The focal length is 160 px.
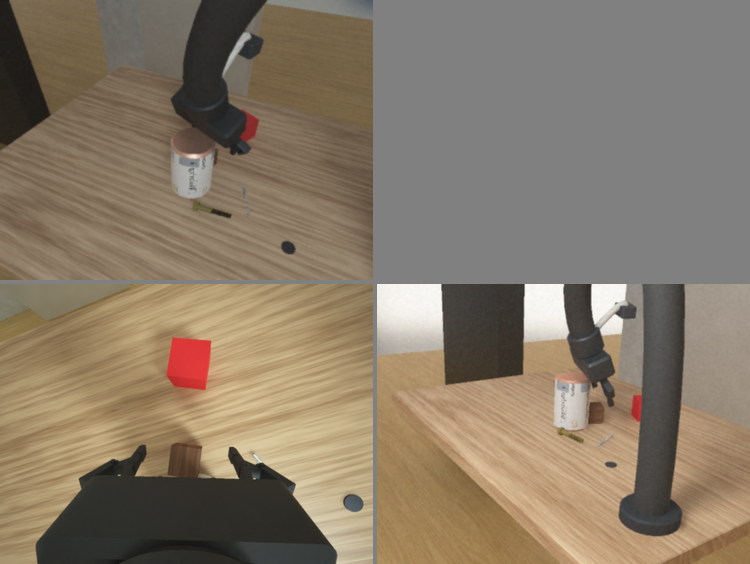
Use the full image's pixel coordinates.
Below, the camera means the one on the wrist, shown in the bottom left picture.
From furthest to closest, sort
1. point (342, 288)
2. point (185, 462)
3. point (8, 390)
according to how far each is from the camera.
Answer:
1. point (8, 390)
2. point (342, 288)
3. point (185, 462)

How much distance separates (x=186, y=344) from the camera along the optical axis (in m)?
0.190

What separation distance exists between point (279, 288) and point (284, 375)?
127 mm

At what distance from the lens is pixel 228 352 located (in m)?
0.231

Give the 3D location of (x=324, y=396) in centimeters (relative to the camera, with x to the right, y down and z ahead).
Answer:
(18.6, -3.7, 21.3)

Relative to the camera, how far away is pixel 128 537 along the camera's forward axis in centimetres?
6.2

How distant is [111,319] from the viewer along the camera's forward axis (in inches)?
10.11

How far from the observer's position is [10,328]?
4.505 ft

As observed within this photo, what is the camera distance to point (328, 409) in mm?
211

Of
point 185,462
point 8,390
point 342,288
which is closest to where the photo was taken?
point 185,462

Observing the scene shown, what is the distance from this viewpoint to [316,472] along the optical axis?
21.0cm

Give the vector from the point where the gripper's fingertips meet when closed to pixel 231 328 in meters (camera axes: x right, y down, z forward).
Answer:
(0.066, -0.170, 0.059)

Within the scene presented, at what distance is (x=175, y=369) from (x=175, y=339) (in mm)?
37

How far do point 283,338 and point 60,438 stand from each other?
37.5 centimetres

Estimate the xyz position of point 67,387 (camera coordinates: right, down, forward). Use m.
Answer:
(-0.198, -0.061, 0.262)

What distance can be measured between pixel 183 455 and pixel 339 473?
20.6 cm

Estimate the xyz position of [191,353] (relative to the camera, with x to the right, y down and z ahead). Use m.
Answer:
(0.005, -0.084, 0.189)

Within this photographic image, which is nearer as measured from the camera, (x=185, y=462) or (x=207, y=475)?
(x=185, y=462)

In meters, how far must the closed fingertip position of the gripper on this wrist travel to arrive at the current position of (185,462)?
0.028

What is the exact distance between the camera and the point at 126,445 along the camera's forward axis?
245mm

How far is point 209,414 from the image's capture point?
0.231 meters

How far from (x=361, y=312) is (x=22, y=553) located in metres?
0.623

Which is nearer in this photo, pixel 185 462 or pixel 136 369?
pixel 185 462

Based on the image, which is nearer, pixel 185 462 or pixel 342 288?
pixel 185 462

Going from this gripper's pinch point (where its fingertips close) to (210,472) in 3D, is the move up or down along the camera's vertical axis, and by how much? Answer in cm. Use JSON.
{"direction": "down", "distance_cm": 4.0}

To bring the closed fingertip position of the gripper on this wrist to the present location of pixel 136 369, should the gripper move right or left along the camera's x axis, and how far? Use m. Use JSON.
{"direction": "left", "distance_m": 0.080}

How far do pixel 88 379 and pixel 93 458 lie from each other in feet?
0.423
